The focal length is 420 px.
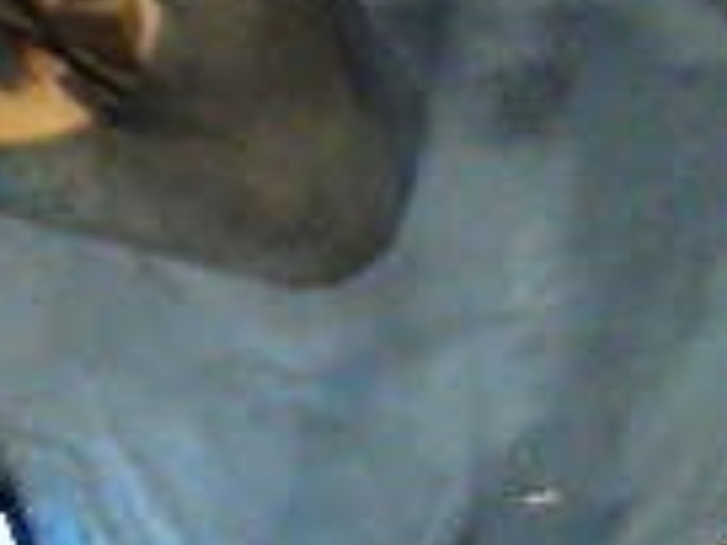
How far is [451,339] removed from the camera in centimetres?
21.5

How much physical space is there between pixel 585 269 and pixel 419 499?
0.152m

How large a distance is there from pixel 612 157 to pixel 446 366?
0.483 ft

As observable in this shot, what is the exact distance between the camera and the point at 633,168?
0.675 feet

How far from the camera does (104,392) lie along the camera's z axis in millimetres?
255

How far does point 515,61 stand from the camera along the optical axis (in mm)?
231

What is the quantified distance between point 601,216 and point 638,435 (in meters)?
0.116

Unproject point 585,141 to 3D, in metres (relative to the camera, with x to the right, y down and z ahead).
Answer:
(0.121, -0.076, 0.215)

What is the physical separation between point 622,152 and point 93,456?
39.8 cm

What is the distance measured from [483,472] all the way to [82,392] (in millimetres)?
280

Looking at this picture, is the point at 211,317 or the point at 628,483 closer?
the point at 628,483

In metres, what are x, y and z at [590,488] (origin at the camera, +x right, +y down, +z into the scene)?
(0.123, 0.109, 0.185)

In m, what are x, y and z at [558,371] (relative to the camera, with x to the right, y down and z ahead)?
(0.101, 0.048, 0.200)

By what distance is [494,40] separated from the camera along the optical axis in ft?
0.774

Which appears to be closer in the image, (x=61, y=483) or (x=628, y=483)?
(x=628, y=483)

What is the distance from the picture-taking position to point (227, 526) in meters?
0.225

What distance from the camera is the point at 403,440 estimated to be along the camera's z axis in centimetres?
21.2

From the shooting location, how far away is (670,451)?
177 mm

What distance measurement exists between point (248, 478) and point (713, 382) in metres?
0.275

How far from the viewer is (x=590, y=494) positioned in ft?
0.604
